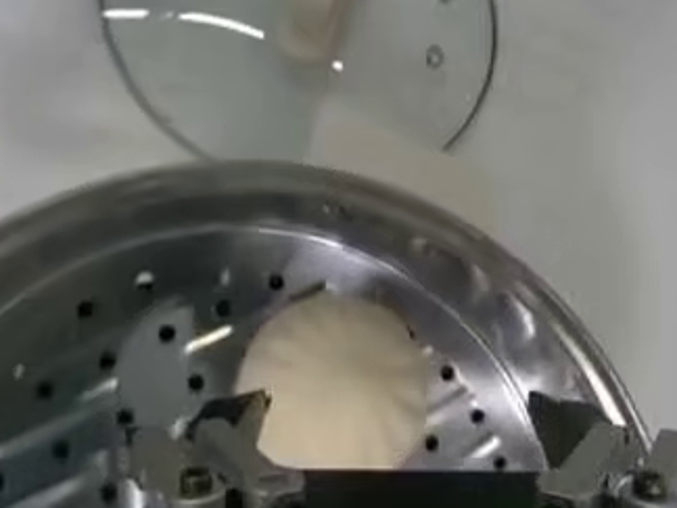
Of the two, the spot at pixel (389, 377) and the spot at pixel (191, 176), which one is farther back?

the spot at pixel (389, 377)

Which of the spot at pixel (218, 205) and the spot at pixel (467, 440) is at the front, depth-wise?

the spot at pixel (218, 205)

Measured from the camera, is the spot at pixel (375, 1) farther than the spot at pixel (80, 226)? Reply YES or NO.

YES

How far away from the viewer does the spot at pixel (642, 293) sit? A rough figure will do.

20in

